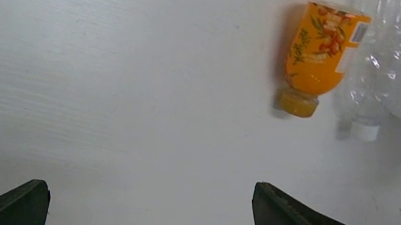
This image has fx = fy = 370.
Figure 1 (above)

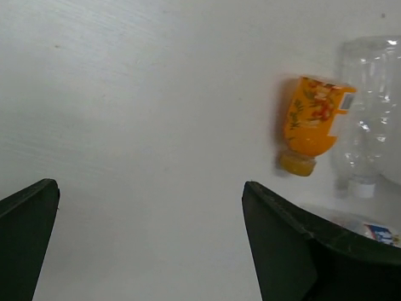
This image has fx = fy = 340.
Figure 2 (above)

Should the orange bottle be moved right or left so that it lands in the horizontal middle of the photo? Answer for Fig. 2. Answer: Left
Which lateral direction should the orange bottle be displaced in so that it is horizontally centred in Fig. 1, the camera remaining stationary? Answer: Left
